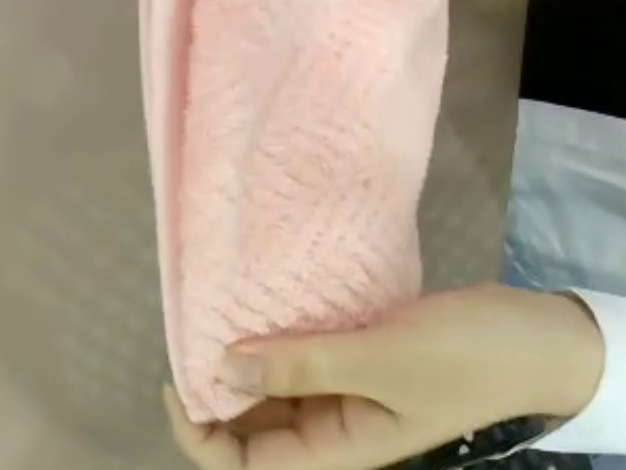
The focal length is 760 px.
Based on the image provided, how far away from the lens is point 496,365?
0.306m

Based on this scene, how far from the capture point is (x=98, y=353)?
535 millimetres

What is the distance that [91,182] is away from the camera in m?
0.505

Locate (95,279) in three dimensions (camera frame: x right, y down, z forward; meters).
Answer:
(-0.152, 0.030, 0.521)

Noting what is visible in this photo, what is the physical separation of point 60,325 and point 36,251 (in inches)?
2.23

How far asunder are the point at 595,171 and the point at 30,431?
45.5cm

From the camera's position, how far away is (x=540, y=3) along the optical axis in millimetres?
558

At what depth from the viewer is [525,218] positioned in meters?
0.617

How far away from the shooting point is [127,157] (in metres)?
0.508

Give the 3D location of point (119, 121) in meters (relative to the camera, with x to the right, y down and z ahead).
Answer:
(-0.130, -0.078, 0.500)

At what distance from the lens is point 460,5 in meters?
0.557

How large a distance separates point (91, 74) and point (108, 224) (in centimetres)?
10.3

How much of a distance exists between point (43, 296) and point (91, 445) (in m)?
0.125

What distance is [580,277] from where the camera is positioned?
578 mm

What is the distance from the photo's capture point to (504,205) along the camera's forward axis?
61.2 centimetres

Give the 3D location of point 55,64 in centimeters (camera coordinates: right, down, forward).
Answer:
(-16.8, -11.4, 47.7)

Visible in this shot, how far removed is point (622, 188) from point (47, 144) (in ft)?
1.285
